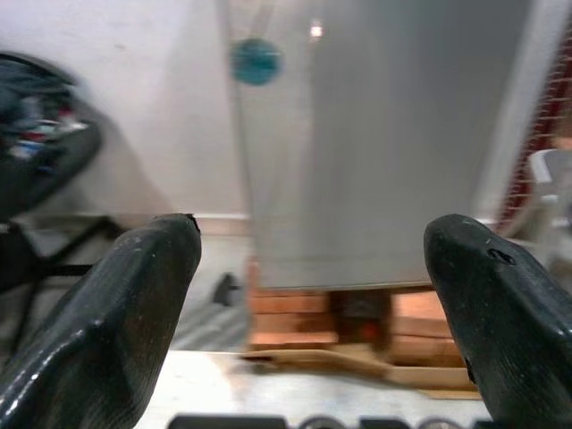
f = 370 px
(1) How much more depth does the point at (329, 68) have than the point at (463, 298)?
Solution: 45.2 centimeters
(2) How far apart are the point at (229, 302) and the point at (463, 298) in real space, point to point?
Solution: 103.9 centimeters
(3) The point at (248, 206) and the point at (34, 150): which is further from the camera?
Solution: The point at (34, 150)
